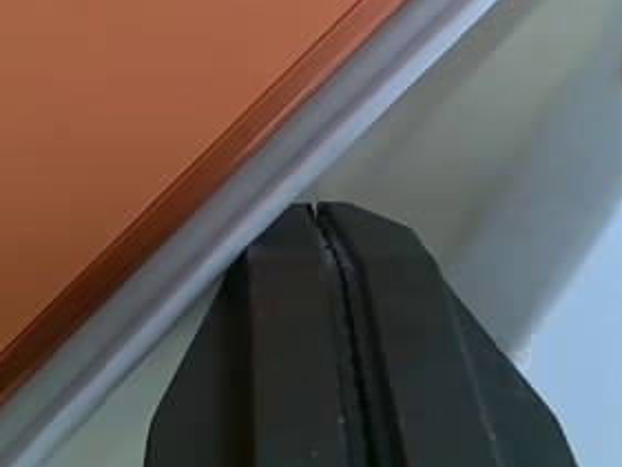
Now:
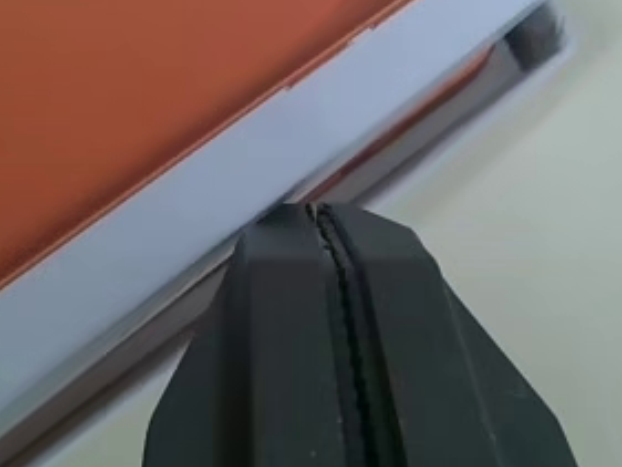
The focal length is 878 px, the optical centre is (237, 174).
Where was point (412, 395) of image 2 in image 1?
on the gripper
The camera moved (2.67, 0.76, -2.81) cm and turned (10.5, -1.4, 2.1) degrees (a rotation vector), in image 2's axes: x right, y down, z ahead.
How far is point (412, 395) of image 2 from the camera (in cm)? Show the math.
Same point in image 1: it moves with the camera, so can't triangulate
Estimated depth ~ 6.4 cm
